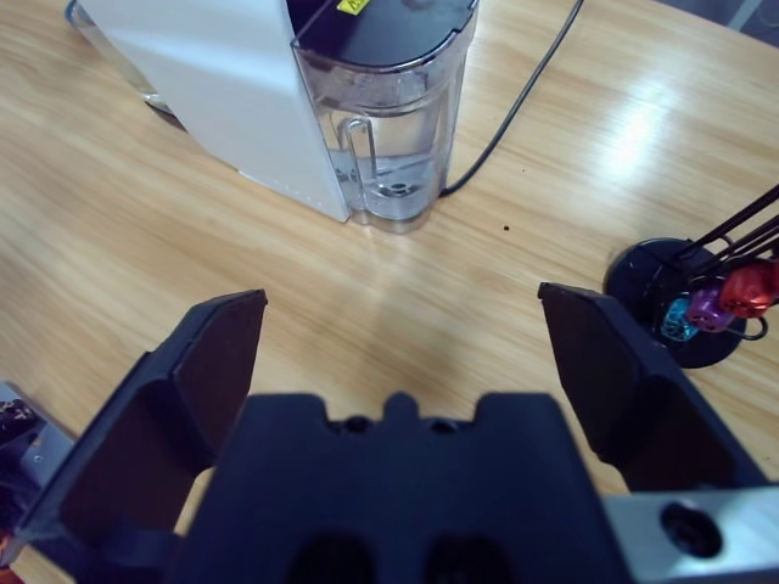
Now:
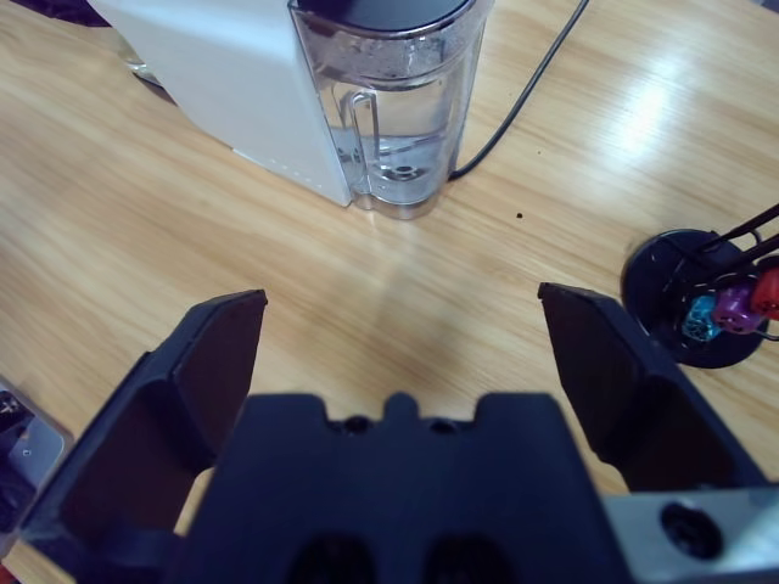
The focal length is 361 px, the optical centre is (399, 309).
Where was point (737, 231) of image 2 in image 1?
[708, 237]
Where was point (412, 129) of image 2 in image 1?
[402, 150]
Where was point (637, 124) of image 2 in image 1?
[614, 143]
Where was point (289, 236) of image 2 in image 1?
[291, 250]
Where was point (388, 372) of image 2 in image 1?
[387, 378]
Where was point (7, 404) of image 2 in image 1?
[21, 411]
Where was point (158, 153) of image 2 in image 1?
[169, 176]
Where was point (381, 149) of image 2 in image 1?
[378, 169]
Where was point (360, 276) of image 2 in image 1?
[358, 287]
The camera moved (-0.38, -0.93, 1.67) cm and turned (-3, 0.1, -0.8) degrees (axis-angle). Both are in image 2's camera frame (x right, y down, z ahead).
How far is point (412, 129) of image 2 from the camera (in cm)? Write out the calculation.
Match in image 1: (402, 150)
Lens distortion: small
Corrected for the turn = (402, 150) rotated by (3, -0.1, 0.8) degrees = (404, 127)
Shift in x = 404 - 412 = -8 px, too small to triangulate
Estimated depth: about 20.9 cm
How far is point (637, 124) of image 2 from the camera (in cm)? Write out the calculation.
Match in image 1: (614, 143)
Lens distortion: small
Corrected for the turn = (614, 143) rotated by (3, -0.1, 0.8) degrees = (621, 123)
Shift in x = 621 - 637 = -16 px
Pixels from centre = 621 - 399 = 222 px
Depth = (focal length * move right - pixels from centre * move ahead) / shift = (361 * (-0.38) - 222 * 1.67) / (-16) = (-137.18 - 370.74) / (-16) = -507.92 / (-16) = 31.7 cm
